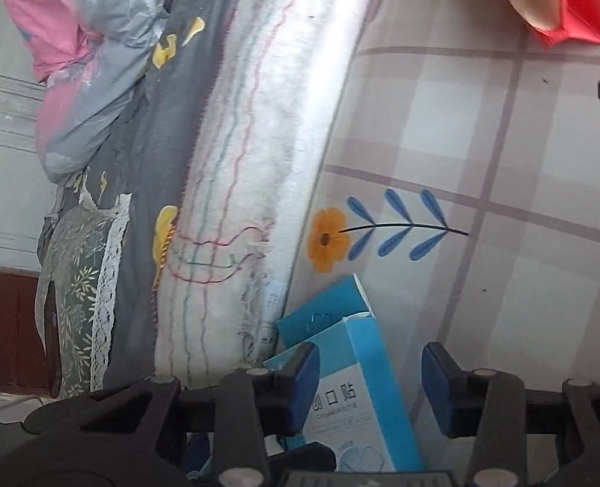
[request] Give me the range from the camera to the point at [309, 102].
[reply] roughly 23.4 centimetres
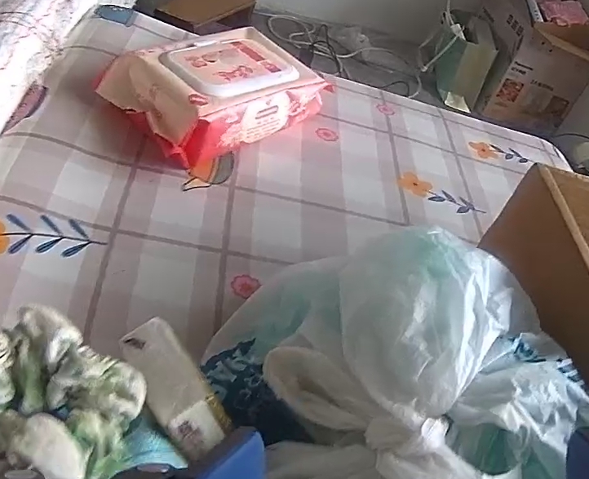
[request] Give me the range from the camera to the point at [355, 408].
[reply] roughly 25.9 centimetres
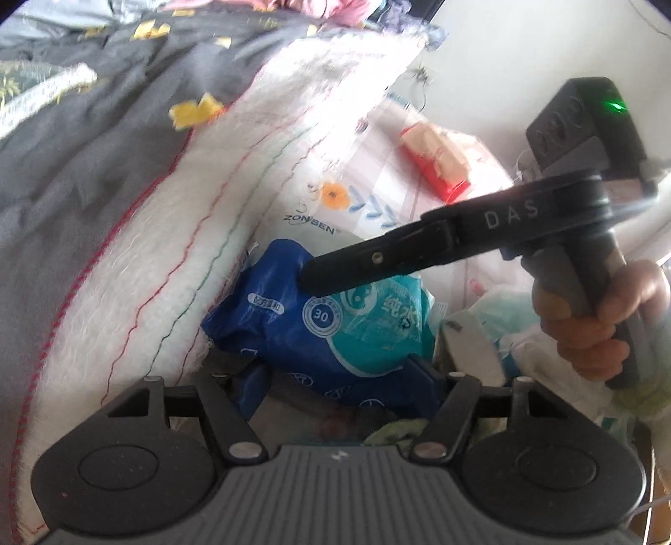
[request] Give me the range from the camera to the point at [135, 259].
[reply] roughly 11.1 centimetres
